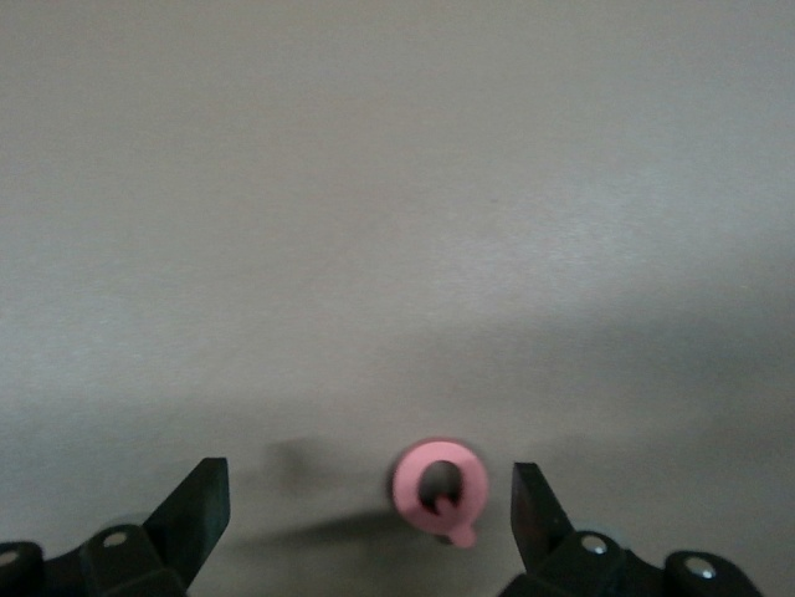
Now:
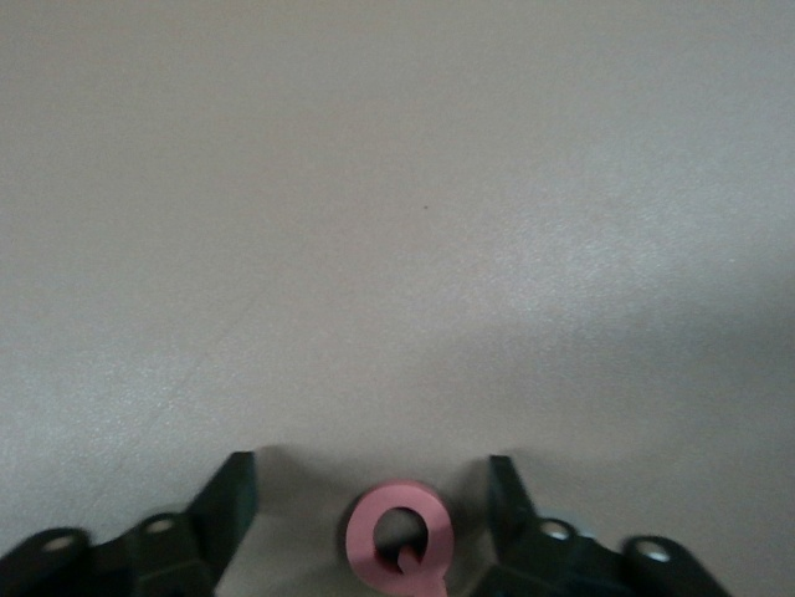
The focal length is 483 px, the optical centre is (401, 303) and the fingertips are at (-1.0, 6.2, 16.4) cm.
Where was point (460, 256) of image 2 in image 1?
[517, 250]
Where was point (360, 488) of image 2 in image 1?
[405, 443]
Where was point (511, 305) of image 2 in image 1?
[554, 299]
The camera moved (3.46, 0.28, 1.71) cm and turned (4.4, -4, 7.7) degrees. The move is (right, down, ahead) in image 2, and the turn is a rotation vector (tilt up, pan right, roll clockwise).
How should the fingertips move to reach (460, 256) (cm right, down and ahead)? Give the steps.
In image 1: (517, 250)
Lens distortion: small
Corrected for the turn = (517, 250) rotated by (-4.4, 4, -7.7) degrees = (547, 269)
Parallax in x = 547 - 460 = 87 px
Pixels from centre = 547 - 401 = 146 px
Depth = (focal length · move right - pixels from centre · move ahead) / parallax = (483 · 3.46 - 146 · 1.71) / 87 = (1671.18 - 249.66) / 87 = 1421.52 / 87 = 16.3 cm
Right of the camera = (x - centre x) · depth / focal length = (460 - 401) · 16.3 / 483 = 2.0 cm
Down from the camera = (y - centre y) · depth / focal length = (256 - 303) · 16.3 / 483 = -1.6 cm
Offset = (right, down, depth) - fingertips = (2.0, -1.6, 16.3) - (-1.0, 6.2, 16.4) = (3.0, -7.8, -0.1) cm
If I closed now, would that point be between the fingertips? no
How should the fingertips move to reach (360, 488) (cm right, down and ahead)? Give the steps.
In image 1: (405, 443)
Lens distortion: small
Corrected for the turn = (405, 443) rotated by (-4.4, 4, -7.7) degrees = (461, 481)
Parallax in x = 461 - 360 = 101 px
Pixels from centre = 461 - 401 = 60 px
Depth = (focal length · move right - pixels from centre · move ahead) / parallax = (483 · 3.46 - 60 · 1.71) / 101 = (1671.18 - 102.6) / 101 = 1568.58 / 101 = 15.5 cm
Right of the camera = (x - centre x) · depth / focal length = (360 - 401) · 15.5 / 483 = -1.3 cm
Down from the camera = (y - centre y) · depth / focal length = (488 - 303) · 15.5 / 483 = 5.9 cm
Offset = (right, down, depth) - fingertips = (-1.3, 5.9, 15.5) - (-1.0, 6.2, 16.4) = (-0.3, -0.3, -0.9) cm
If I closed now, would that point be between the fingertips? yes
